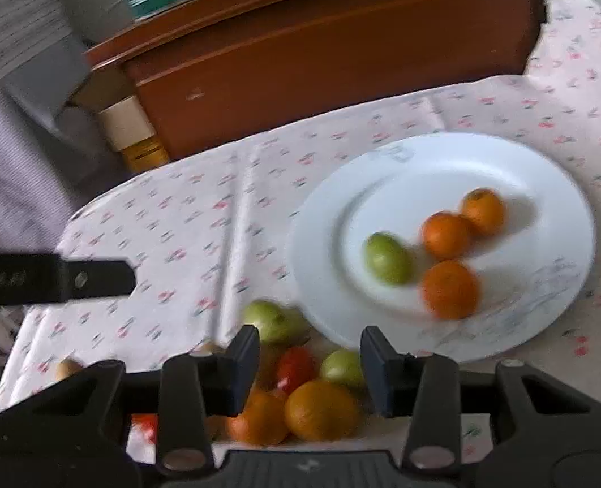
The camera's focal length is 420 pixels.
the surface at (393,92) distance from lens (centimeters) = 42
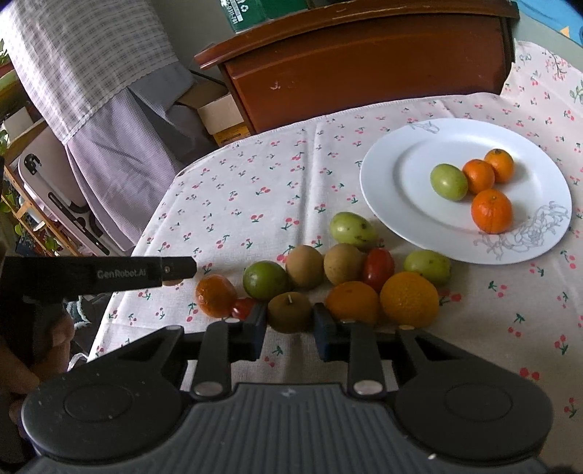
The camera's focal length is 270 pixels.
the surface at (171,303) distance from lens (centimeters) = 23
